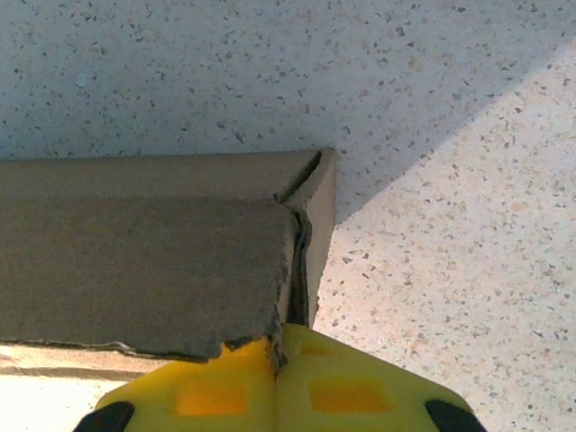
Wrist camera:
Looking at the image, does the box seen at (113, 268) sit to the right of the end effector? No
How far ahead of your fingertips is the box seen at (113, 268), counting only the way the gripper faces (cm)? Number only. 0.7
